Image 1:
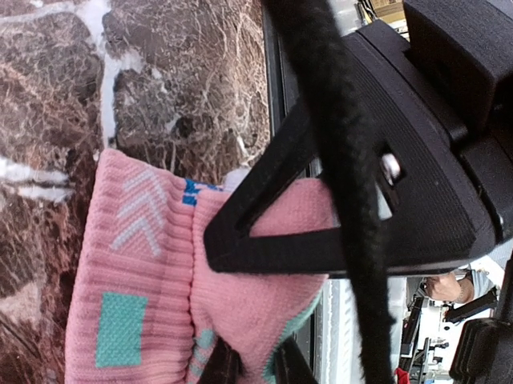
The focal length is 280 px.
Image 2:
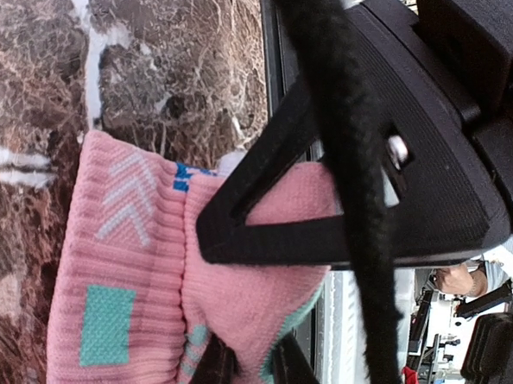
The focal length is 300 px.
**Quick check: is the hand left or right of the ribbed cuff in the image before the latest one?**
right

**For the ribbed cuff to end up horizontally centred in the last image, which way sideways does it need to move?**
right

